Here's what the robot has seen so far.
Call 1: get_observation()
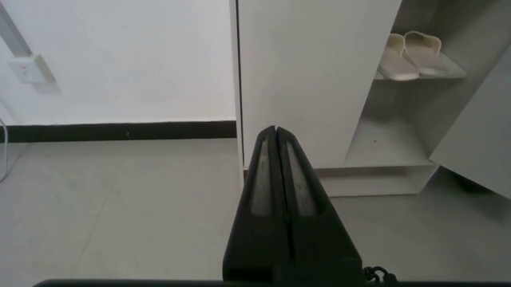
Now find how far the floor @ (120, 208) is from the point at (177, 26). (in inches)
21.2
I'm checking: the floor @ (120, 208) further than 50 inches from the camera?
No
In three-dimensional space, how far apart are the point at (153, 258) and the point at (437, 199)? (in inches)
32.5
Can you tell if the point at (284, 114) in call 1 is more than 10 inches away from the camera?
Yes
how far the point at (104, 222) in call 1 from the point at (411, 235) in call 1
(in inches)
33.5
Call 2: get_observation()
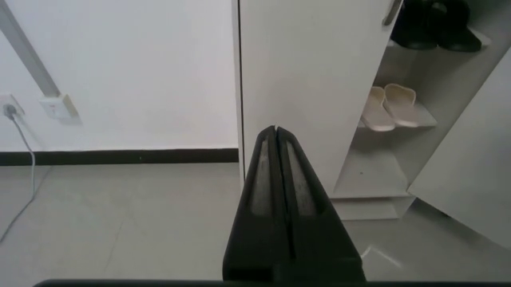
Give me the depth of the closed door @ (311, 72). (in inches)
18.9
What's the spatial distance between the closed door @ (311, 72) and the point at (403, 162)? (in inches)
21.8
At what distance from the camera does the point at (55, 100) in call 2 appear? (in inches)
32.3
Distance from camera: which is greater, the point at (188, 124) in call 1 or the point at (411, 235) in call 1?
point at (188, 124) in call 1
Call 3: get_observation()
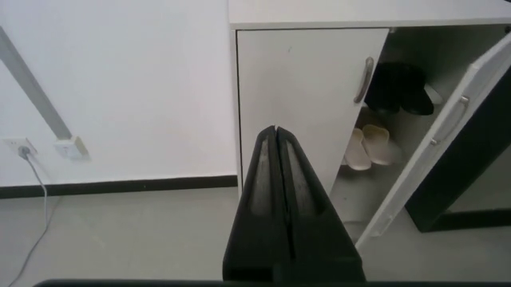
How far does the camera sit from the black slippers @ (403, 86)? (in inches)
26.2
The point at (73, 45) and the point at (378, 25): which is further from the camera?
point at (73, 45)
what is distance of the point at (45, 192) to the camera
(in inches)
42.8
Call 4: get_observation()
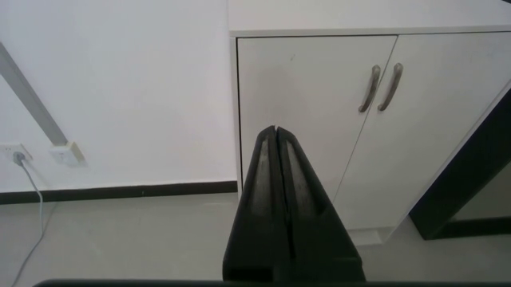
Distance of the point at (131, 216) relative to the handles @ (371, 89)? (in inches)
39.2
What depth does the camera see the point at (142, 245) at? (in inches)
38.6
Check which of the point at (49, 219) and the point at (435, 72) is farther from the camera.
point at (49, 219)
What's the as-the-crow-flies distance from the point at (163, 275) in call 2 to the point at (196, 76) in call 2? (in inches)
23.4
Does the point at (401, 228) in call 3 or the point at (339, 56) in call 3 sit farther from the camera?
point at (401, 228) in call 3
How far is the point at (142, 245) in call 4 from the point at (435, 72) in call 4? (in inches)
40.8
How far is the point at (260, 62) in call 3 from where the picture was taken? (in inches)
17.5
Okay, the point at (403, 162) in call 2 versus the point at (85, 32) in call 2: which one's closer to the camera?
point at (85, 32) in call 2
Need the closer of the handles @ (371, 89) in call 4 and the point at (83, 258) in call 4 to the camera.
handles @ (371, 89) in call 4
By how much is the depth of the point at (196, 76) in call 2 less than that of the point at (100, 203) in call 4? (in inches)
11.4
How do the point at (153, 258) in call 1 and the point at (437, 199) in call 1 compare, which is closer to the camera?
point at (153, 258) in call 1
